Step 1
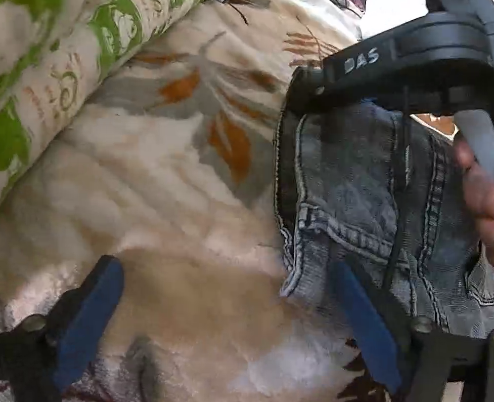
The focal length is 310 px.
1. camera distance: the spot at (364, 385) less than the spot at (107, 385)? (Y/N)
N.
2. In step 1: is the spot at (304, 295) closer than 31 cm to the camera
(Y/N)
Y.
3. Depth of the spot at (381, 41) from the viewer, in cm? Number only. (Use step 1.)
10.6
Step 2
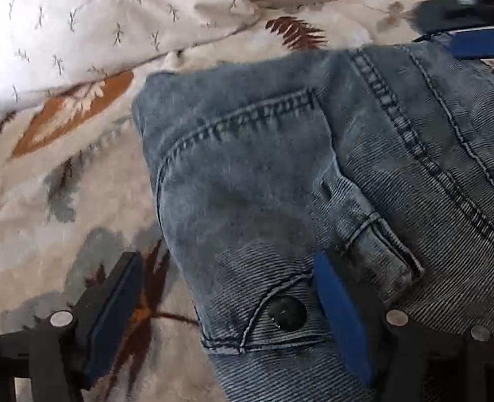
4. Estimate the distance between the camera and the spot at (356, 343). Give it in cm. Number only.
7.3
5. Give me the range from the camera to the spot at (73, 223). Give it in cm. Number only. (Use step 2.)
19.5
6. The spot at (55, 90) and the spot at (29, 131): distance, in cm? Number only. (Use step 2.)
6.2
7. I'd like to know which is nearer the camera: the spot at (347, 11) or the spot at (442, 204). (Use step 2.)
spot at (442, 204)
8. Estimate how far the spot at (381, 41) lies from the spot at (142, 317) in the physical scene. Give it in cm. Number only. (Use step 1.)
14.3
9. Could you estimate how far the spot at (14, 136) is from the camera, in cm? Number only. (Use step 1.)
7.6
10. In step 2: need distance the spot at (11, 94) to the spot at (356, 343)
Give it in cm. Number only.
42.0
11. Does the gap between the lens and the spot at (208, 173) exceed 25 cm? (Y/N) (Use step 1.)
N.
